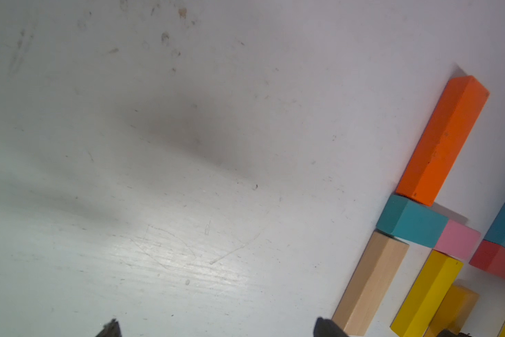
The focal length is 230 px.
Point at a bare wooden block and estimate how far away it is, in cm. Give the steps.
Position in the image: (385, 251)
Edges: (352, 276), (385, 293)
Apparent span = sqrt((385 - 352)^2 + (293 - 276)^2) = 37 px
Real span ≈ 3.3 cm
Depth = focal length * real span / apparent span = 230 * 3.3 / 37 = 20.5 cm
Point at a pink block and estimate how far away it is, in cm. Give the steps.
Position in the image: (458, 240)
Edges: (451, 256), (464, 225)
Apparent span = sqrt((464 - 451)^2 + (256 - 225)^2) = 34 px
Real span ≈ 2.9 cm
Depth = focal length * real span / apparent span = 230 * 2.9 / 34 = 19.6 cm
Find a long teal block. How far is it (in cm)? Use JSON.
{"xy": [408, 220], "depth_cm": 18.2}
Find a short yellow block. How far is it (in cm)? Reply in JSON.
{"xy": [437, 274], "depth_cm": 22.1}
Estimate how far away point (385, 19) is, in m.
0.144
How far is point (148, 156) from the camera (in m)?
0.129
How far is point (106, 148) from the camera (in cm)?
12.2
